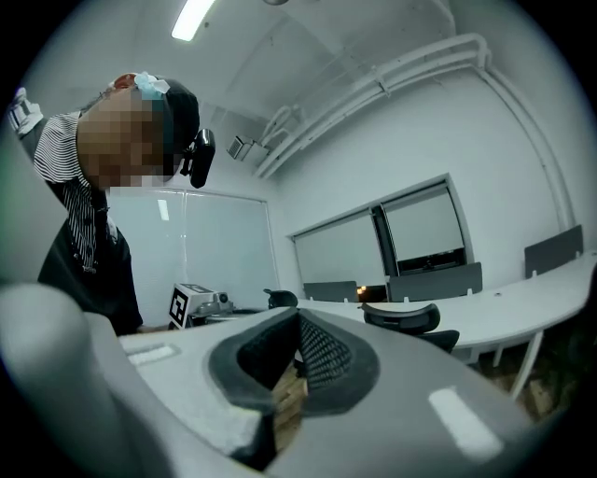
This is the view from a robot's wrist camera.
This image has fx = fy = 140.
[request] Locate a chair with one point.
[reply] (x=407, y=317)
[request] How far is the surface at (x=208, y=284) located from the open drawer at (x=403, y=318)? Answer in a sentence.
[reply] No open drawer in view, so I can't say.
